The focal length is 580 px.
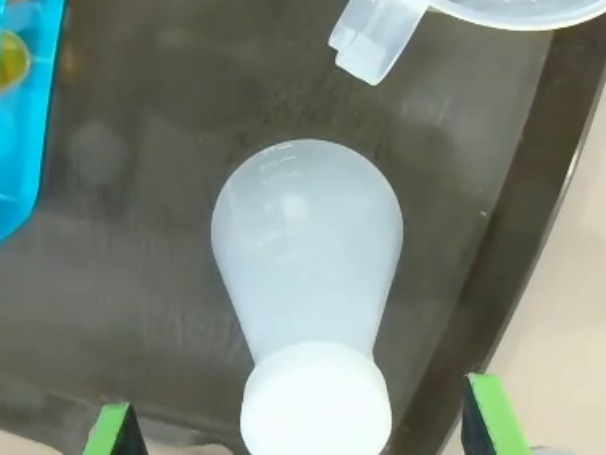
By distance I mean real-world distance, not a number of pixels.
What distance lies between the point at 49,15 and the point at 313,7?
0.361 ft

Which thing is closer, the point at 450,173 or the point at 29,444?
the point at 450,173

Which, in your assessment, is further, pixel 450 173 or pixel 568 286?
pixel 568 286

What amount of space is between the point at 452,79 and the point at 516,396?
18.5 cm

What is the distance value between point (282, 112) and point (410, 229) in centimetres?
8.0

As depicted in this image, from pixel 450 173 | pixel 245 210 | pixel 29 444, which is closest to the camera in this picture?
pixel 245 210

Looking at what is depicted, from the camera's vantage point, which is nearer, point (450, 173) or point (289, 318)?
point (289, 318)

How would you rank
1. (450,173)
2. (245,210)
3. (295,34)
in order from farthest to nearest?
(450,173)
(295,34)
(245,210)

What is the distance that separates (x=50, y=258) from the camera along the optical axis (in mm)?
275

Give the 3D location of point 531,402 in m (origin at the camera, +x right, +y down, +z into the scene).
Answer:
(0.136, 0.101, 0.318)

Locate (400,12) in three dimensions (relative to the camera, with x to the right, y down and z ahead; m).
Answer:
(0.025, -0.053, 0.138)

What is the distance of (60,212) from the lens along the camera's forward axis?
265 mm

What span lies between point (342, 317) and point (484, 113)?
5.34 inches

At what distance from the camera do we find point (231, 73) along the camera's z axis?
0.24 meters

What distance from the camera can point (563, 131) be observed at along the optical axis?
233mm

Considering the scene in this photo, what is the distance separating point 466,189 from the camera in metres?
0.26

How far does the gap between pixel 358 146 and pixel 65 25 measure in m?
0.14

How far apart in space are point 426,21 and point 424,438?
210mm

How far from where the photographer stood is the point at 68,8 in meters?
0.23

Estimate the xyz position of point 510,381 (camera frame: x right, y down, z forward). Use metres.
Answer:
(0.119, 0.086, 0.312)

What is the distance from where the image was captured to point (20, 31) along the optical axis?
0.20 meters

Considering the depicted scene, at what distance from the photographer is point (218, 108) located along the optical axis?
9.79 inches

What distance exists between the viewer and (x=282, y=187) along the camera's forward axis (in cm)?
21.6
